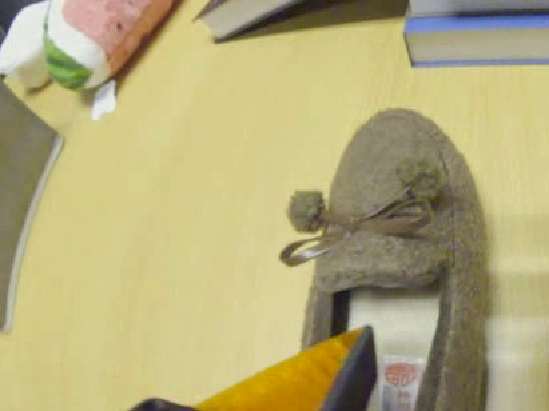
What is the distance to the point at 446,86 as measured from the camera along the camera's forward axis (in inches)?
11.60

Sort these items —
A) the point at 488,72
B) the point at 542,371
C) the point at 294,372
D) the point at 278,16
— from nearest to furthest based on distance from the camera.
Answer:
the point at 294,372
the point at 542,371
the point at 488,72
the point at 278,16

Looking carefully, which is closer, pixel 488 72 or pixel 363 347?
pixel 363 347

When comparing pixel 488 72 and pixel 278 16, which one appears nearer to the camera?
pixel 488 72

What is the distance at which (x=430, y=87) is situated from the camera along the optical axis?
30.1cm

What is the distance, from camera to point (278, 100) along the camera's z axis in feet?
1.186

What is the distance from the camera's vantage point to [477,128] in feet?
0.858

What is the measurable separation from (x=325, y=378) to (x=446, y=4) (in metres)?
0.295

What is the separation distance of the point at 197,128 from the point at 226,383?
0.245 m

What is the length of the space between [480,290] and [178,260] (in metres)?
0.209

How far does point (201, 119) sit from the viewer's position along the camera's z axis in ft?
1.288

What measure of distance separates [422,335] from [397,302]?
2.5 cm

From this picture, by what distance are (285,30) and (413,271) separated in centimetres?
35.4

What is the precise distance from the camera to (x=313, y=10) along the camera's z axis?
43.8 cm

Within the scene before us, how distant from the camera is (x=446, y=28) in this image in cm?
27.6

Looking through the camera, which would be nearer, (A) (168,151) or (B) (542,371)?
(B) (542,371)

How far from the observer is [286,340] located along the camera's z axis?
0.786ft

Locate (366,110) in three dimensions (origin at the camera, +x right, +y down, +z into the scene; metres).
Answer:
(0.068, -0.082, 0.314)

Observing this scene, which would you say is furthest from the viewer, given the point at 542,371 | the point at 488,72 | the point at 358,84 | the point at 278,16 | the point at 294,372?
the point at 278,16

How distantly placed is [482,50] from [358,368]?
0.284 metres

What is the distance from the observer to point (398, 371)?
19.9 cm

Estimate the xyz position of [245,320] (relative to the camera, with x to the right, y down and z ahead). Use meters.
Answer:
(-0.024, 0.079, 0.259)

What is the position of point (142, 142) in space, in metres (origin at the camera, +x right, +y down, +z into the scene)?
(-0.139, -0.063, 0.415)
